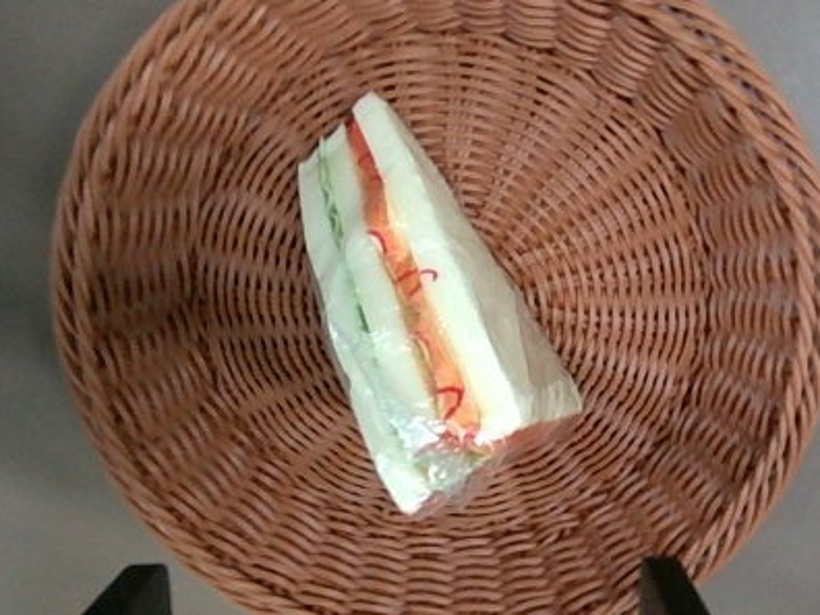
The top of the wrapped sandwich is 0.125 m above the table.
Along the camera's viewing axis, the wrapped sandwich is 0.242 m out.
